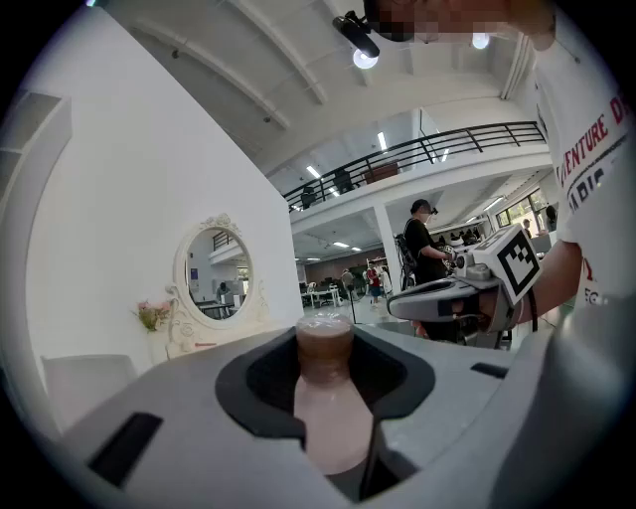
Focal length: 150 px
Looking through the camera, point [324, 125] is about 12.2 ft away.
The image puts point [307, 210] at a depth of 12.0 ft.
For point [274, 123] versus point [198, 308], the deeper object is point [274, 123].
The vector from point [331, 124] to point [198, 308] has a length of 17.0 ft.
Looking through the camera, point [361, 283] is about 16.1 ft away.
